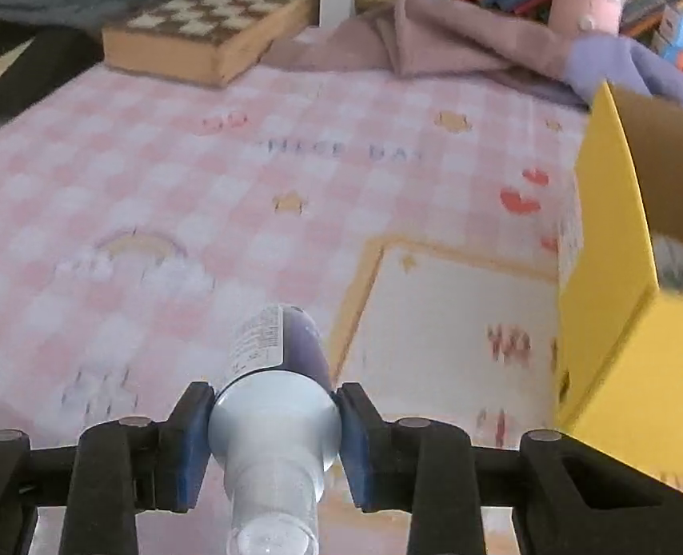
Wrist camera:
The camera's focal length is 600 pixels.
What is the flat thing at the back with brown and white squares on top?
A wooden chessboard box
What distance is the spot at pixel <573, 425> from the camera at?
~0.270 m.
I need to know: is the point at <276, 386> nearer the camera than the pink-purple cloth at <492, 50> is?
Yes.
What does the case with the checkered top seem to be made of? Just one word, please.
Wood
From where this photo was taken, how far away is the wooden chessboard box at <212, 30>?
~0.538 m.
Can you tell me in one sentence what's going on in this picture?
A black gripper holds a bottle with a whitish top over a pink checked surface, with a yellow box, a checkered wooden case and some crumpled cloth around it.
Estimate how far from the lens the spot at pixel <260, 130> is.
~0.491 m.
